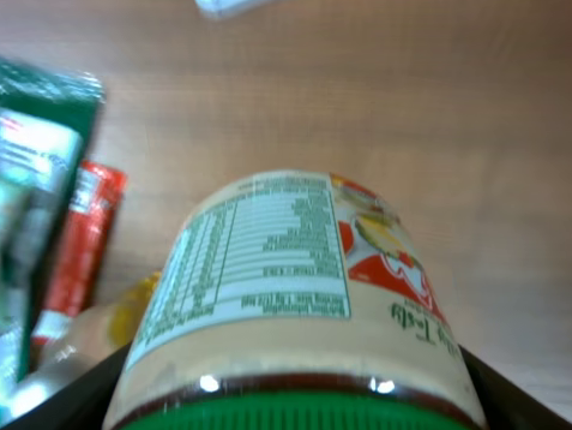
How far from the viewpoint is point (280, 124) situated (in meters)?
0.313

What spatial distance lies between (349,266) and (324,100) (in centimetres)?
26.0

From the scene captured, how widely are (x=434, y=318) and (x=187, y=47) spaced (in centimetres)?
30.6

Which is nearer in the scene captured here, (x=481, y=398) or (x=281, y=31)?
(x=481, y=398)

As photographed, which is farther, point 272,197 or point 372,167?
point 372,167

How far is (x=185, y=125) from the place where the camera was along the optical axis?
316 mm

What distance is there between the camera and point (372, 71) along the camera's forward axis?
30.8cm

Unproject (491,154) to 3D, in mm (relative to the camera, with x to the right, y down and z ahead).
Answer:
(164, -49, 306)

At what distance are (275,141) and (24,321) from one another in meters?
0.248

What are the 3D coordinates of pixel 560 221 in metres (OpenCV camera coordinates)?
(0.222, 0.005, 0.306)

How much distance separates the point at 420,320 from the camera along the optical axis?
69 mm

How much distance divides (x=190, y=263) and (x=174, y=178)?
252 millimetres

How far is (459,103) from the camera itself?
0.305m

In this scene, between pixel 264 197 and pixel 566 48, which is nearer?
pixel 264 197

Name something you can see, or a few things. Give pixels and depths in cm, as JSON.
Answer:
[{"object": "green lid", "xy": [299, 412], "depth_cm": 5.3}]

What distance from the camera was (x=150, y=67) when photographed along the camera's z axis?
316 mm

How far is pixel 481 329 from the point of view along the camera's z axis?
31.3cm

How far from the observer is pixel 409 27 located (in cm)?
30.5
